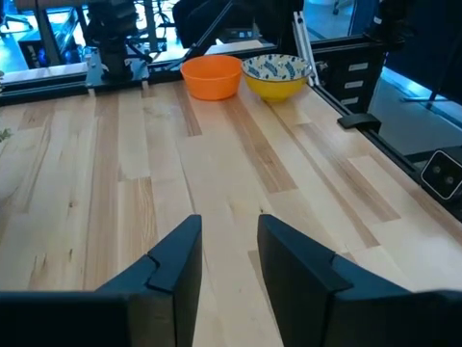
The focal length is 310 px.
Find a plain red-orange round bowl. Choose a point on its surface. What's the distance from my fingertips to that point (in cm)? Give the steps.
Where the fingertips would meet: pixel (232, 231), depth ≈ 11.0 cm
Plain red-orange round bowl: pixel (206, 88), depth ≈ 55.9 cm
Ahead = object depth - fingertip depth = 55.9 - 11.0 = 44.9 cm
Right of the fingertips ≈ -0.5 cm
Down from the fingertips ≈ -17.7 cm
Total distance = sqrt(ahead^2 + right^2 + down^2) = sqrt(44.9^2 + (-0.5)^2 + (-17.7)^2) = 48.3 cm
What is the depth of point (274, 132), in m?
0.48
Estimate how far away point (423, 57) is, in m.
2.22
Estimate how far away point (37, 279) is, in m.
0.31
